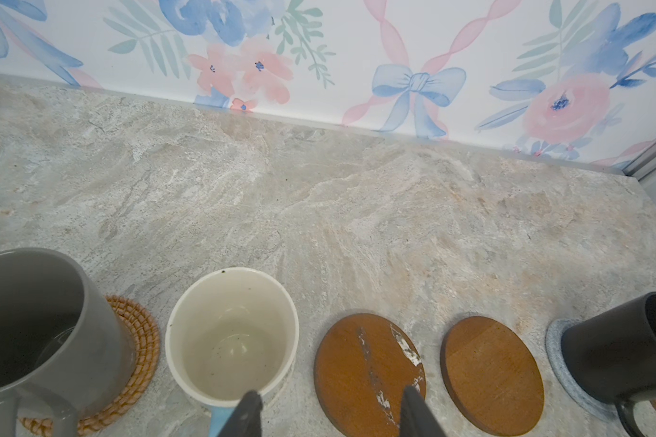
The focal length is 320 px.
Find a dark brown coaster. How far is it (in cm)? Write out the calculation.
Position in the image: (368, 359)
Endpoints: (334, 425), (399, 328)
Size in the image = √((399 - 334)² + (425 - 328)²) = 117 px
Actual size ≈ 10.7 cm
Distance = focal length · actual size / size in the image = 320 · 10.7 / 117 = 29.3 cm
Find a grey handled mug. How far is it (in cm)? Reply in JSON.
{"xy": [16, 343], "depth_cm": 23.5}
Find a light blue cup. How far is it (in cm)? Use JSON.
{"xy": [235, 343], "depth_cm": 29.5}
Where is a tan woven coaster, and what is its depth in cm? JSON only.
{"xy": [131, 312], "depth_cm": 29.9}
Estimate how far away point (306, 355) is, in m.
0.314
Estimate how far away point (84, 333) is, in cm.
18.8
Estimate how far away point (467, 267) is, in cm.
41.2
